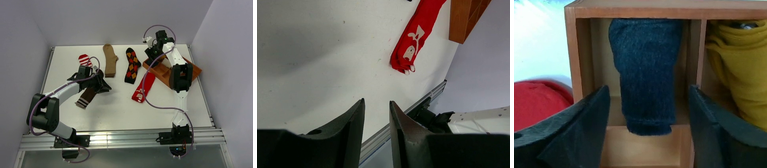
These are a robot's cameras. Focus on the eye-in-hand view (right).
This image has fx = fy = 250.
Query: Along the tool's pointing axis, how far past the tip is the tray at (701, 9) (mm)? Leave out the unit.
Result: 41
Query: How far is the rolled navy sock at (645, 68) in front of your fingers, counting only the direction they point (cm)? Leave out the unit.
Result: 1.8
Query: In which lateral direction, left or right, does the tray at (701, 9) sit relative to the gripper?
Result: right
